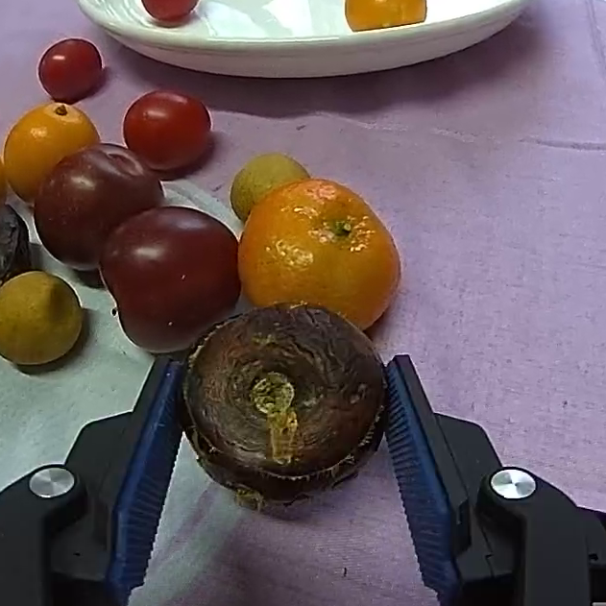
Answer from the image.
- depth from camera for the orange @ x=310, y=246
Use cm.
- Approximately 14.3 cm.
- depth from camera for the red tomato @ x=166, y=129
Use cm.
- Approximately 20.3 cm.
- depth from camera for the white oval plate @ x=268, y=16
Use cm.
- Approximately 28.6 cm.
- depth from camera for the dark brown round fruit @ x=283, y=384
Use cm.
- Approximately 10.9 cm.
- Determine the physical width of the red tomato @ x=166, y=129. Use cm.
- Probably around 3.2 cm.
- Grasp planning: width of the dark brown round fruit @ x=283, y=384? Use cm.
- Just about 3.8 cm.
